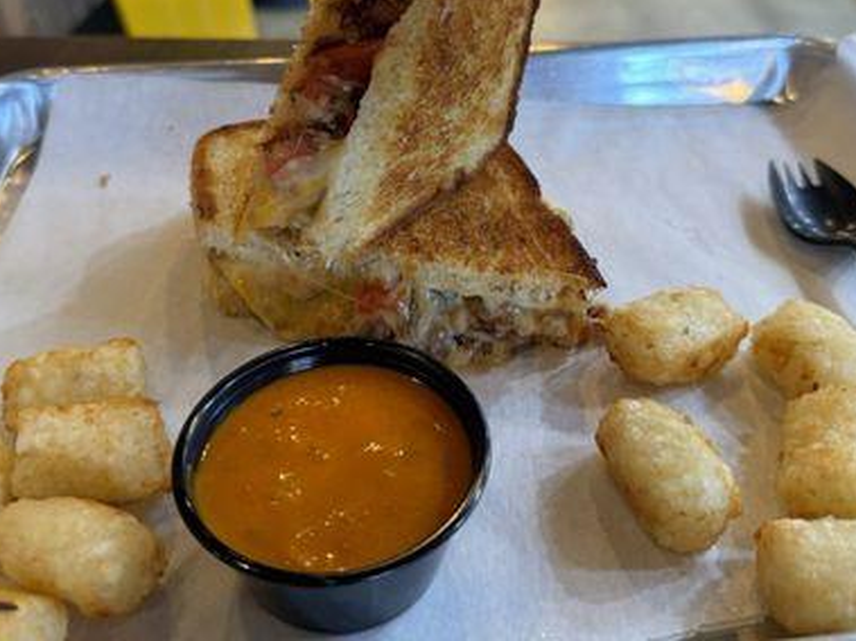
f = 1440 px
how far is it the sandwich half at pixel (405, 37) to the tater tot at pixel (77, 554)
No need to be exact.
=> 0.13m
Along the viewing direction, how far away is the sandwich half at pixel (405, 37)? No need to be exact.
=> 0.33m
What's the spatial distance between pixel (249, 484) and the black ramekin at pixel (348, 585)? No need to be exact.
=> 0.03m
